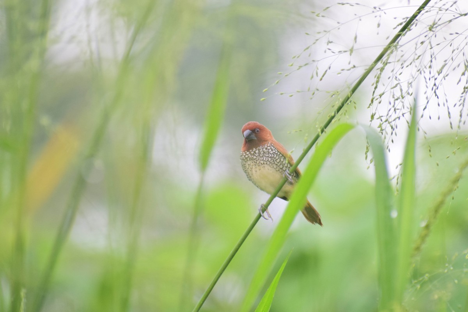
From the camera's viewpoint, is the bird located at 270,166 closer in than the green grass blade located at 406,211?
No
Please tell me the depth of the spot at pixel 378,157 as seen from the camera. Answer in centimeters. No need to be exact.
49 centimeters
i need the depth for the spot at pixel 390,248
Answer in centimeters. No need to be exact.
47 centimeters
Tell me the distance from the viewpoint to the spot at pixel 16,127. Answer in centimeters. No need to be exact.
80 centimeters
how far away is the spot at pixel 391,240 from the camera in this shot
Answer in centimeters. No need to be exact.
47 centimeters
Please determine how far apart the green grass blade located at 406,211 and the bird located at 270,166 are. Answer in centimeters. No need to be exact.
13 centimeters
What's the straight distance from the spot at pixel 378,157 over to the spot at pixel 390,248, in centimeters? No need to be exact.
7 centimeters
Say how far the spot at pixel 16,127 is from the spot at pixel 391,240. Answer in centimeters. No need to be exact.
50 centimeters
